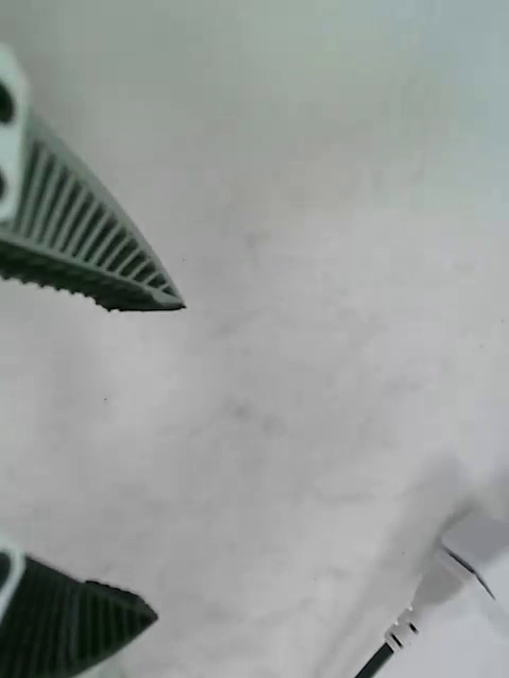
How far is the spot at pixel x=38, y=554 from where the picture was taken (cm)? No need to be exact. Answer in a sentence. Its depth is about 17 cm.
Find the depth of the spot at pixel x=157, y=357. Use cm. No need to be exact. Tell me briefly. Looks like 18 cm.
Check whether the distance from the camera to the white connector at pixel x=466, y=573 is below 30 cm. Yes
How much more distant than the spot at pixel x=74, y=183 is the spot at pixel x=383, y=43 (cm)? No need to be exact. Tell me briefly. Approximately 12 cm.
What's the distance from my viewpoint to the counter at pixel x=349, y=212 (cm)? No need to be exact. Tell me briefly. Roughly 19 cm.
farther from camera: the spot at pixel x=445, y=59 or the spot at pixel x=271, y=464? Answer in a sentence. The spot at pixel x=445, y=59 is the farther one.
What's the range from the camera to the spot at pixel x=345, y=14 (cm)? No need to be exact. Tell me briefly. Maybe 20 cm.
